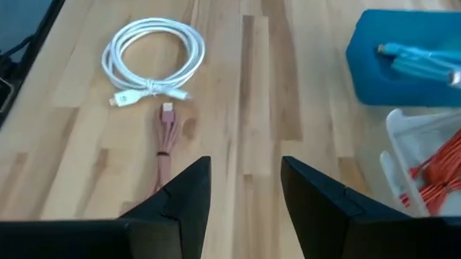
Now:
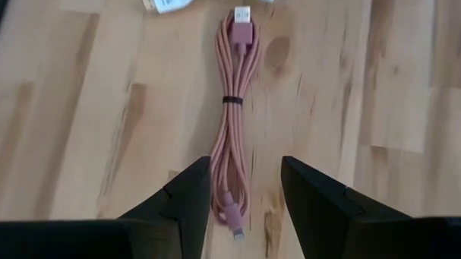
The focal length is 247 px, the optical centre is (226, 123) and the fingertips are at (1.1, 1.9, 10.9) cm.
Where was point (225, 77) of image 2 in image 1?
[158, 141]
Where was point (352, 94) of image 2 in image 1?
[231, 147]
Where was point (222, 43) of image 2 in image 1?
[156, 122]
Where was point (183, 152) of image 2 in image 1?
[132, 189]
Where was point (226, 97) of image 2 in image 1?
[159, 152]
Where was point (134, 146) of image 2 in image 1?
[99, 187]
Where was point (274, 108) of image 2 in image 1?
[188, 157]
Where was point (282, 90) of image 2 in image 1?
[192, 147]
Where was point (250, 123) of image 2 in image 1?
[173, 167]
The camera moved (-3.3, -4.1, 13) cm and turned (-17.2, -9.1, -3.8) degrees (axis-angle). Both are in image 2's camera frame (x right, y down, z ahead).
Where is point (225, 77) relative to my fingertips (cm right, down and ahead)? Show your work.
Same point in image 1: (158, 141)
Lens distortion: small
With the camera's turn undone = (158, 141) rotated by (17.2, 9.1, 3.8) degrees = (199, 63)
Parallax in x = 199 - 225 = -26 px
Pixels from centre = 199 - 226 = -27 px
Depth = (focal length × move right - pixels from centre × move ahead) / parallax = (247 × (-3.3) - (-27) × 13) / (-26) = (-815.1 - (-351)) / (-26) = -464.1 / (-26) = 17.9 cm
Right of the camera = (x - centre x) × depth / focal length = (225 - 226) × 17.9 / 247 = -0.1 cm
Down from the camera = (y - centre y) × depth / focal length = (77 - 123) × 17.9 / 247 = -3.3 cm
From the fingertips = (right, down, depth) - fingertips = (-0.1, -3.3, 17.9) - (1.1, 1.9, 10.9) = (-1.2, -5.2, 7.0) cm
If I closed now, would that point be between the fingertips? no
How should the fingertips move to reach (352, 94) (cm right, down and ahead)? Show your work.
Same point in image 1: (231, 147)
Lens distortion: small
With the camera's turn undone = (231, 147) rotated by (17.2, 9.1, 3.8) degrees = (272, 73)
Parallax in x = 272 - 352 = -80 px
Pixels from centre = 272 - 226 = 46 px
Depth = (focal length × move right - pixels from centre × move ahead) / parallax = (247 × (-3.3) - 46 × 13) / (-80) = (-815.1 - 598) / (-80) = -1413.1 / (-80) = 17.7 cm
Right of the camera = (x - centre x) × depth / focal length = (352 - 226) × 17.7 / 247 = 9.0 cm
Down from the camera = (y - centre y) × depth / focal length = (94 - 123) × 17.7 / 247 = -2.1 cm
From the fingertips = (right, down, depth) - fingertips = (9.0, -2.1, 17.7) - (1.1, 1.9, 10.9) = (7.9, -4.0, 6.8) cm
If I closed now, would that point be between the fingertips? no
